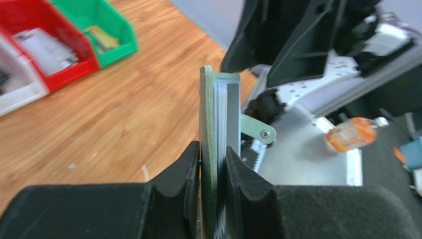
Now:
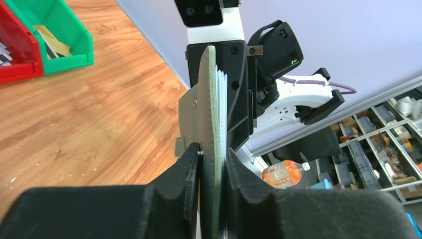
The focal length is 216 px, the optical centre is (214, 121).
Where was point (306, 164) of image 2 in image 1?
[382, 119]
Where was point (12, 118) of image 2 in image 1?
[86, 108]
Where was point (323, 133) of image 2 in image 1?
[411, 80]
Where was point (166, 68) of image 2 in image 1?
[209, 40]
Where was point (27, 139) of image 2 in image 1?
[99, 123]
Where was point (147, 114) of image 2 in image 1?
[194, 89]
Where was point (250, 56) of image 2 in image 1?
moved
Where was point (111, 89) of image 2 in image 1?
[158, 71]
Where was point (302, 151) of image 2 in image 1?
[384, 106]
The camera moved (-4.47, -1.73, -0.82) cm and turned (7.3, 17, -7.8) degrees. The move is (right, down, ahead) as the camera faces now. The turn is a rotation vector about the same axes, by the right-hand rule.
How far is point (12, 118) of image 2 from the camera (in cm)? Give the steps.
Same point in image 1: (86, 108)
Lens distortion: small
Corrected for the turn = (86, 108) rotated by (-7.3, -17, 7.8) degrees = (-19, 109)
Shift in x = -19 − 12 = -31 px
Pixels from centre = -19 − 214 = -233 px
Depth = (focal length × move right − pixels from centre × move ahead) / shift = (216 × (-4.47) − (-233) × (-0.82)) / (-31) = (-965.52 − 191.06) / (-31) = -1156.58 / (-31) = 37.3 cm
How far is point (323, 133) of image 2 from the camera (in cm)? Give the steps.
Same point in image 1: (411, 80)
Lens distortion: small
Corrected for the turn = (411, 80) rotated by (-7.3, -17, 7.8) degrees = (317, 131)
Shift in x = 317 − 323 = -6 px, too small to triangulate
Estimated depth ≈ 270.9 cm
